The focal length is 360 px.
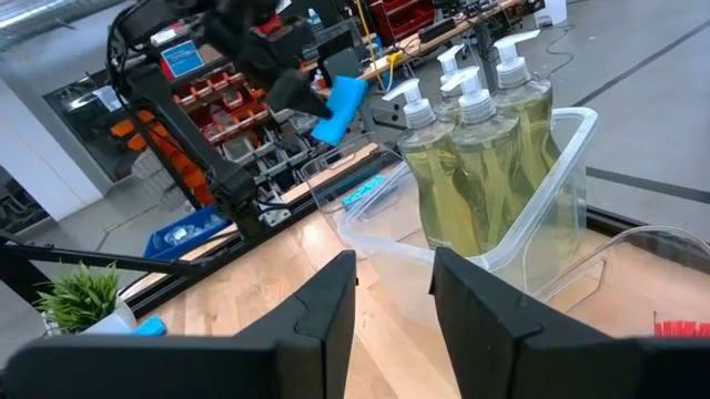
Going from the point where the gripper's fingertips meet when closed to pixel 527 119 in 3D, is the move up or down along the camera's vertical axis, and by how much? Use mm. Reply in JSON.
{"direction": "up", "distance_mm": 98}

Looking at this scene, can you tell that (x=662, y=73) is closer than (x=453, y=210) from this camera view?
No

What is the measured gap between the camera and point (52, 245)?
0.642 meters

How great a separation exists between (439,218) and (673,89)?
272.9 centimetres

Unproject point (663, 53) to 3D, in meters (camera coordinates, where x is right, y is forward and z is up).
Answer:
(2.315, 2.662, 1.118)

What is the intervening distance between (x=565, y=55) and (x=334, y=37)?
2.434 meters

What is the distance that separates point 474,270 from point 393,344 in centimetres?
35.1

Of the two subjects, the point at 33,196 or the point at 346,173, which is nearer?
the point at 346,173

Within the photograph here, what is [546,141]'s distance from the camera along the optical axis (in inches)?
13.79

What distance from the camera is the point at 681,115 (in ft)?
6.422

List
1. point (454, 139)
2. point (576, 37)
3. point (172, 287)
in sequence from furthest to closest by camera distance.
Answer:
1. point (576, 37)
2. point (172, 287)
3. point (454, 139)

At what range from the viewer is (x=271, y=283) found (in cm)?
62.2

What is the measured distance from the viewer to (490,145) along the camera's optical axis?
306 mm

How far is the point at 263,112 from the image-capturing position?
271.7 cm

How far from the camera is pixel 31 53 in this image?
438.8 cm

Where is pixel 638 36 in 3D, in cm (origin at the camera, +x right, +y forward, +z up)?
(252.5, 316.4, 148.8)

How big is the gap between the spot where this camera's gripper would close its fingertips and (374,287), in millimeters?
404

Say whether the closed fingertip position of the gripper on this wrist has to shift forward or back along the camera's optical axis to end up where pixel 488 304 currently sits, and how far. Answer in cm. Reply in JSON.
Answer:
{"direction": "back", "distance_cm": 4.0}

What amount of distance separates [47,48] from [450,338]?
613.0cm

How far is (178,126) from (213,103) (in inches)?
86.65

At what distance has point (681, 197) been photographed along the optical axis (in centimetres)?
148.9

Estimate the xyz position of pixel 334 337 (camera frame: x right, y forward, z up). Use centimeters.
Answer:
(-0.4, 6.7, -2.5)

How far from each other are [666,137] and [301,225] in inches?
82.59

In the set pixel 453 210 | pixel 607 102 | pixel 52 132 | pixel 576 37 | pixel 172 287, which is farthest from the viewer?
pixel 52 132

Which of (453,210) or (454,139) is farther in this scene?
(453,210)

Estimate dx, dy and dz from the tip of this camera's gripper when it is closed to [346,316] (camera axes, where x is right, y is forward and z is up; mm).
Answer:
(-13, -29, -7)

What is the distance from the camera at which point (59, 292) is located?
60.5cm
